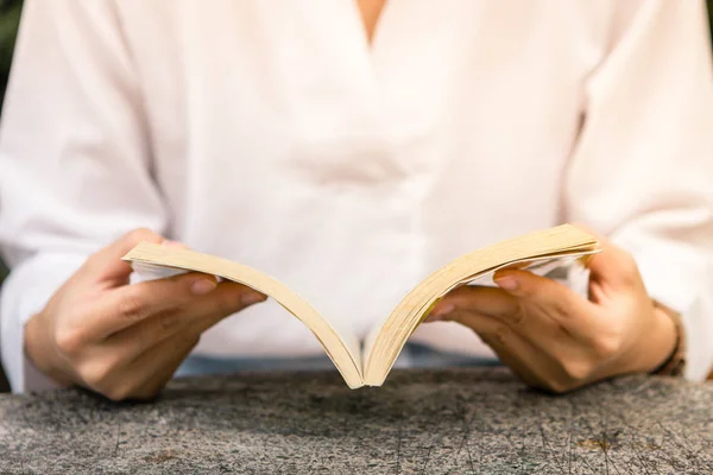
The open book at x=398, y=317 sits 55.8 cm from the camera.
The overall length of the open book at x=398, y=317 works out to 21.0 cm.
